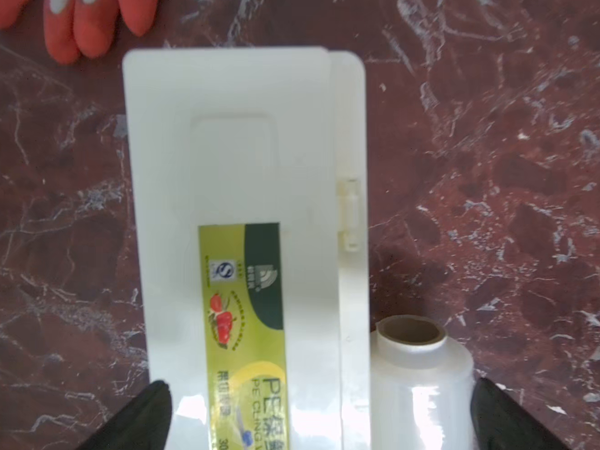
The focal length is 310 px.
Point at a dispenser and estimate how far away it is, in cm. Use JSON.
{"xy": [244, 147], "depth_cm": 10.9}
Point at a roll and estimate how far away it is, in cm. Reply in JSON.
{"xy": [422, 410], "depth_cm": 15.5}
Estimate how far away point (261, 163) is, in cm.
11.0
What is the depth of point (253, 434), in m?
0.119
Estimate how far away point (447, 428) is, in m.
0.157
